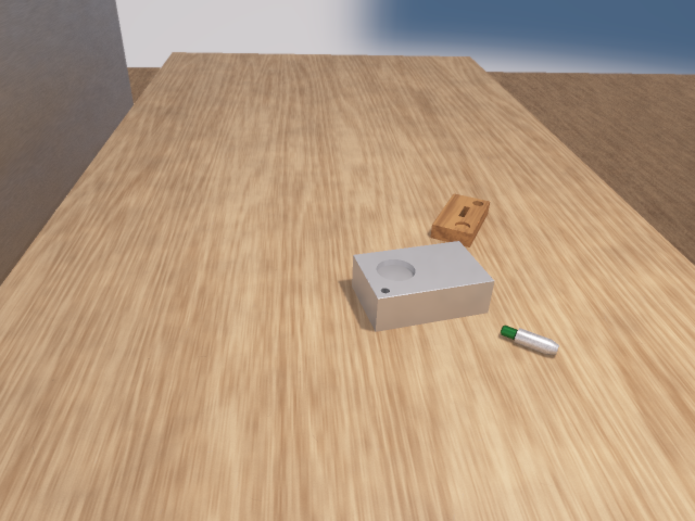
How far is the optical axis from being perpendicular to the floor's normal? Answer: 33°
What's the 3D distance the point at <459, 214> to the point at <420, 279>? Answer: 18 cm
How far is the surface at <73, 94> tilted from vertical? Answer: 0°
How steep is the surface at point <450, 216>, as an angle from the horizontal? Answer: 0°
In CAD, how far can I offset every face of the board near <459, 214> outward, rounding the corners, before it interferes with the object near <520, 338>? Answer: 15 cm
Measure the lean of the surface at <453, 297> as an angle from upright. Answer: 0°
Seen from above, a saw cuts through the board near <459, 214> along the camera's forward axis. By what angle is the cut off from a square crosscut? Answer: 66°
